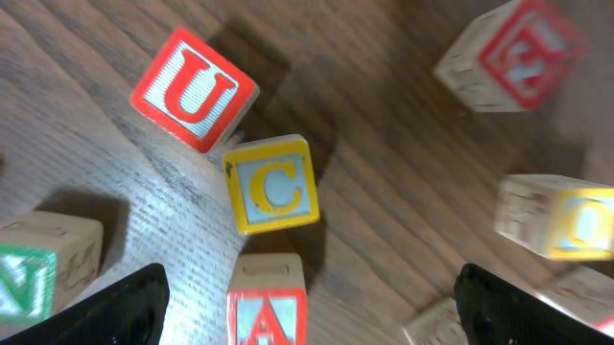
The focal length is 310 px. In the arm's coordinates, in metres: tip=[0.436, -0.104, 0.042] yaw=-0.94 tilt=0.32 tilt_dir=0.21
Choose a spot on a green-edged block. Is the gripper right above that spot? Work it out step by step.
Green-edged block: at (26, 263)
Where the gripper would land: (292, 228)
Error right in the picture ≈ -0.092 m
Error up in the picture ≈ 0.001 m
Picture right, in the arm's axes = (cos(yaw), sin(yaw)) = (cos(-0.94), sin(-0.94)) = (0.590, -0.808)
Picture up, in the arm's axes = (-sin(yaw), cos(yaw)) = (0.808, 0.590)
Move = error right * picture right + error up * picture up = -0.092 * (0.590, -0.808) + 0.001 * (0.808, 0.590) = (-0.053, 0.075) m
Target = tip + move = (0.436, -0.104) + (-0.053, 0.075) = (0.383, -0.029) m
Length of the move = sqrt((-0.053)^2 + 0.075^2) = 0.092 m
Lined up (within 0.02 m)? 0.092 >= 0.02, so no
